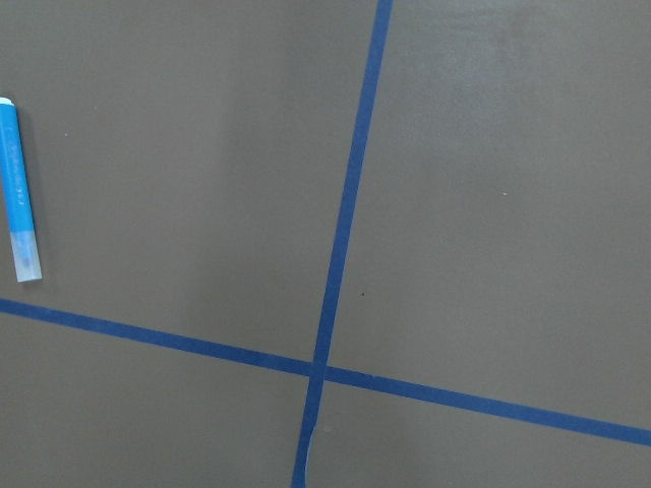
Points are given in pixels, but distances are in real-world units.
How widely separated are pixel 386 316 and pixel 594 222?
14.9 centimetres

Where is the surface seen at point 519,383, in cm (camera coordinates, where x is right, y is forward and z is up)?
(12.7, 30.8, -9.3)

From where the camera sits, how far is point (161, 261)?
0.333 m

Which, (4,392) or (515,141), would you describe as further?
(4,392)

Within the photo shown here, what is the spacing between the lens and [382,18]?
0.320m

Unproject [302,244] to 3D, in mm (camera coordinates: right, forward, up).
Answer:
(-16, 323, -2)

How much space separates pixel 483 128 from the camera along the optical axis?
0.312 metres

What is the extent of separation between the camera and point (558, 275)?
0.306 meters

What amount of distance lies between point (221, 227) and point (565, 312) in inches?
9.35

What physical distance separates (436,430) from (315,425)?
3.20 inches

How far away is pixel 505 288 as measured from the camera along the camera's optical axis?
1.015 ft

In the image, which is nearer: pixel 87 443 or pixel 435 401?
pixel 435 401

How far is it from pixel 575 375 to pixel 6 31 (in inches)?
18.61

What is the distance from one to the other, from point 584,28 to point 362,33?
0.145 meters

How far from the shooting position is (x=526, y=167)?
0.309 metres

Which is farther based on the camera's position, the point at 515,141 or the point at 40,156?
the point at 40,156

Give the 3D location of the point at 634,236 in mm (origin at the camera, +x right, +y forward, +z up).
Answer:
(199, 302, 4)

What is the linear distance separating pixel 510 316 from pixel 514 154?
0.353ft

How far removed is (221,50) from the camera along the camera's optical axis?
332mm

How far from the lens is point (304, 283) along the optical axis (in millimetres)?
323

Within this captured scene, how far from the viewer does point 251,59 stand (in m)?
0.329
